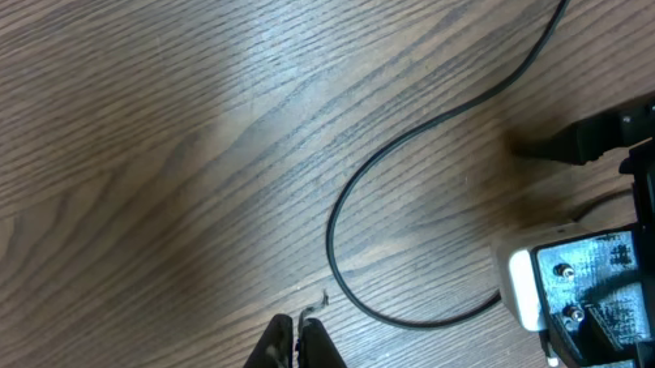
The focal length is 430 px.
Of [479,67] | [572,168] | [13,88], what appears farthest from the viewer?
[572,168]

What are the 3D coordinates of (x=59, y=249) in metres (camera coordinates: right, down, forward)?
(-0.166, 0.041, 0.251)

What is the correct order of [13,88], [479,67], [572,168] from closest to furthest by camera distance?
[13,88] → [479,67] → [572,168]

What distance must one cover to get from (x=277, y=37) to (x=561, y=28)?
0.19 metres

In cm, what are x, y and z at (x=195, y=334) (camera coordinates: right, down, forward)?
(-9.0, 10.2, 28.1)

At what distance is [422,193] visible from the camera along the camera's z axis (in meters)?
0.29

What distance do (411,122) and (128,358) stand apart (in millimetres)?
245

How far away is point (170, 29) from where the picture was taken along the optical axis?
0.784ft

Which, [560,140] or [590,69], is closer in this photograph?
[560,140]

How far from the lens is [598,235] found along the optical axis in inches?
7.54

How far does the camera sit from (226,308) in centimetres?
28.2

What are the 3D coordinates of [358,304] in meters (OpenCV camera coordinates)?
(0.021, 0.085, 0.300)

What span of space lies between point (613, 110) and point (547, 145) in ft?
0.12

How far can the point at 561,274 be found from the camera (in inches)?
7.39

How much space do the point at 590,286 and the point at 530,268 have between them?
0.03 m

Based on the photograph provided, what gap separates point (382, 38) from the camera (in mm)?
265

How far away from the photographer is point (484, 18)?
10.85 inches

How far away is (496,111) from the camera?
291 millimetres

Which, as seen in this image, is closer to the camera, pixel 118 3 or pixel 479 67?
pixel 118 3

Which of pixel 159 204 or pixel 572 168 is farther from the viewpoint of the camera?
pixel 572 168

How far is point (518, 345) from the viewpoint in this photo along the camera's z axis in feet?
1.10

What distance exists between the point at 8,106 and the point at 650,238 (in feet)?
1.10

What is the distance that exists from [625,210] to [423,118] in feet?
0.59
